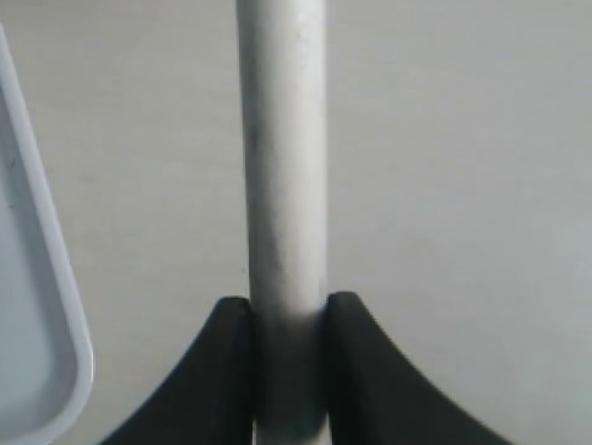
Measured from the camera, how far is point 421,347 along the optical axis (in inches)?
10.46

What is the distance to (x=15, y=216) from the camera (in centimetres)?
24.7

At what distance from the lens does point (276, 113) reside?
9.0 cm

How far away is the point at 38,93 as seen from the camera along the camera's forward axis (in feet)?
0.81

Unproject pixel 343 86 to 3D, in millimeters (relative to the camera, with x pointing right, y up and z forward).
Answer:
(21, 60, 264)

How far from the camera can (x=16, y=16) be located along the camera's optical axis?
0.25 metres

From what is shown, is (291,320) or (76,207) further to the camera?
(76,207)

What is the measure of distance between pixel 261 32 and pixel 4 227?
0.20 meters

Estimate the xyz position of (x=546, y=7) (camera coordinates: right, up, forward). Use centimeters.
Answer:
(11.4, 9.8, 27.5)

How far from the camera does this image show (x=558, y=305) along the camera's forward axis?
27.3 centimetres

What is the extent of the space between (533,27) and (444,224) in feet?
0.33

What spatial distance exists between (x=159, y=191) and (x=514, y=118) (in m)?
0.16

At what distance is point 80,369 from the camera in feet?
0.81

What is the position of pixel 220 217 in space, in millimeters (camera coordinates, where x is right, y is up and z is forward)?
(-32, 2, 257)

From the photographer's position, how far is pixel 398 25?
0.27 metres

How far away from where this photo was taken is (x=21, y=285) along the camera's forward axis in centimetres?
24.7

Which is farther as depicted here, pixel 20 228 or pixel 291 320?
pixel 20 228

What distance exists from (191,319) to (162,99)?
9.4cm

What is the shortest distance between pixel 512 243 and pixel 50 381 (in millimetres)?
203

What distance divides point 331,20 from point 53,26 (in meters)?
0.12
